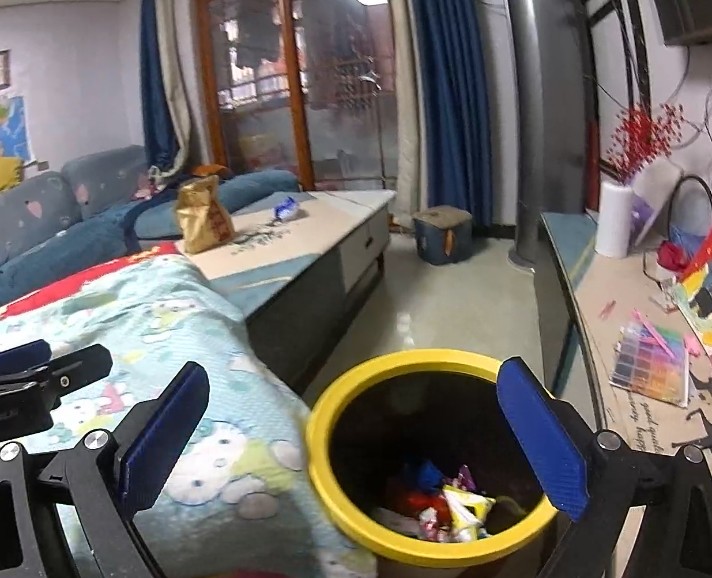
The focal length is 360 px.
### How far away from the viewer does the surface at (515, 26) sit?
Estimated at 124 cm.

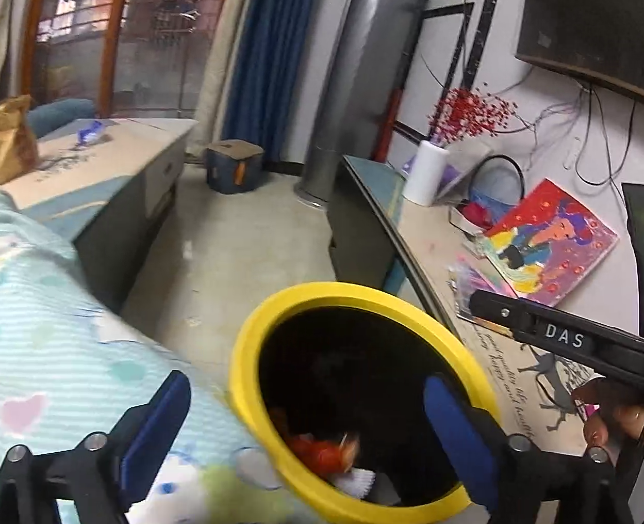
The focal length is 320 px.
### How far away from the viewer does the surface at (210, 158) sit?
Estimated at 163 cm.

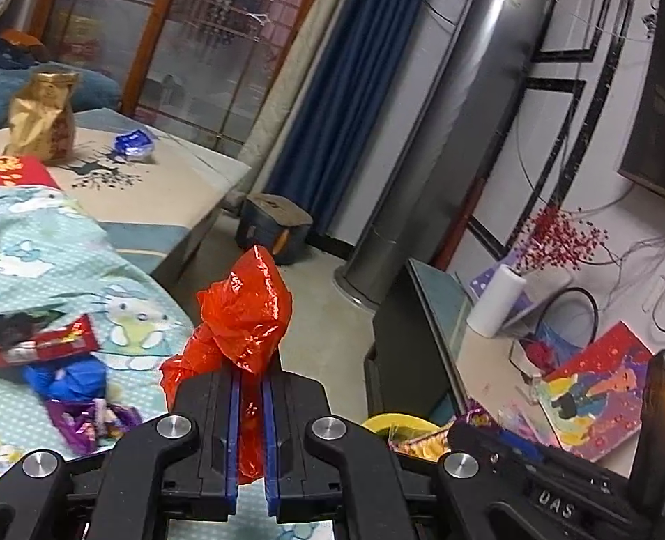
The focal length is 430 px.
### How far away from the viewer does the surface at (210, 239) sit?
Estimated at 192 cm.

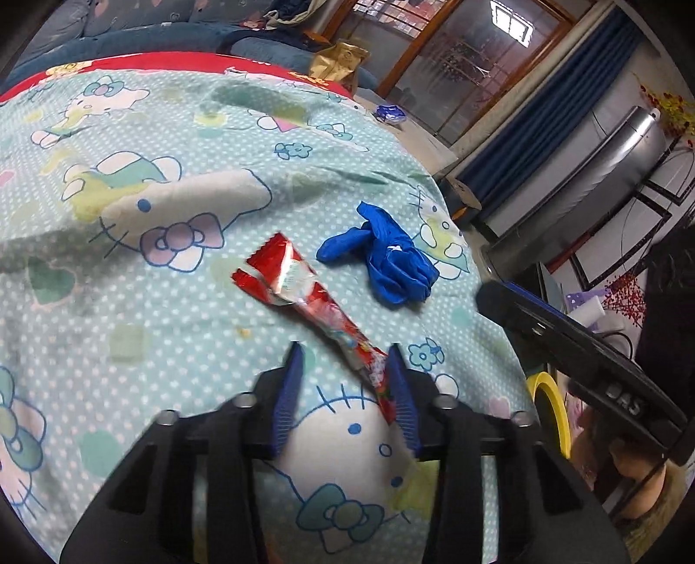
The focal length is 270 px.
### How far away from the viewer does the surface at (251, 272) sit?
Estimated at 13 cm.

